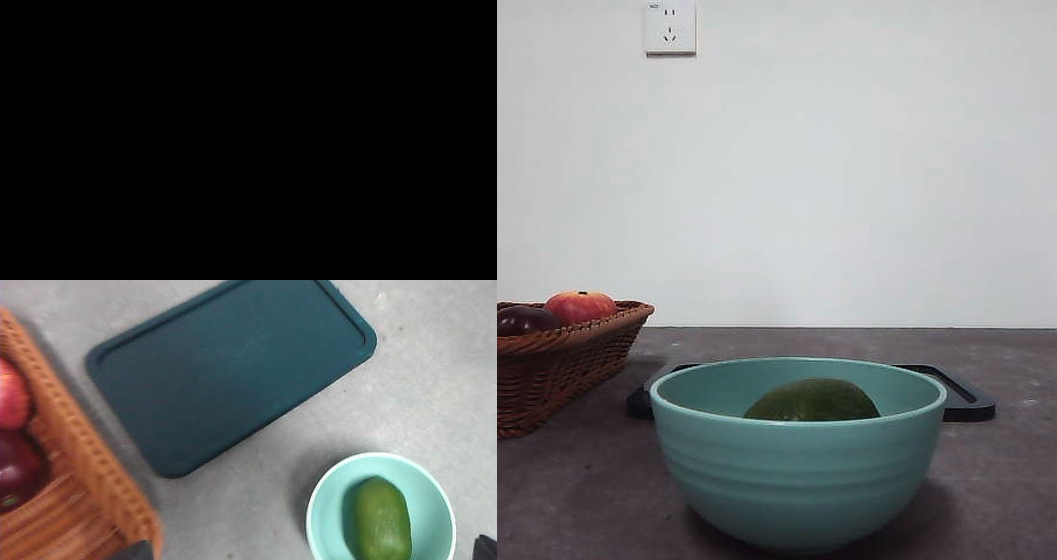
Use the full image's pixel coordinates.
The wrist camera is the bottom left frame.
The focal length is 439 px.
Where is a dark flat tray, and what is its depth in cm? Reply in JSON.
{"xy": [232, 356], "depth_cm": 45.2}
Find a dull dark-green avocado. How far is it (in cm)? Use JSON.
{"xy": [378, 527], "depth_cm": 36.1}
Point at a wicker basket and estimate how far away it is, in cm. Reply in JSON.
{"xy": [87, 473], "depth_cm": 36.1}
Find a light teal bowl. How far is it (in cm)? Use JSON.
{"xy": [327, 545], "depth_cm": 37.7}
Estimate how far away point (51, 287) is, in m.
0.47
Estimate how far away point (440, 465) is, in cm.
43.1
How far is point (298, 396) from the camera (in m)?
0.44
